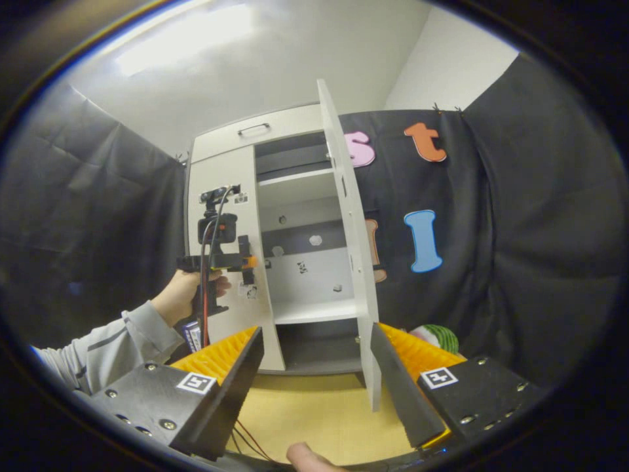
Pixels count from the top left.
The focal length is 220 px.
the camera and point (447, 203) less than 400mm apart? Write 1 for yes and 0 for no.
0
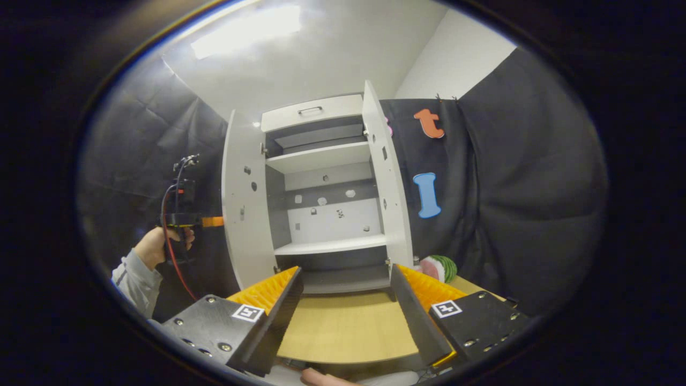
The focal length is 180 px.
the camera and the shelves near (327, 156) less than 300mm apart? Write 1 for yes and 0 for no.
0
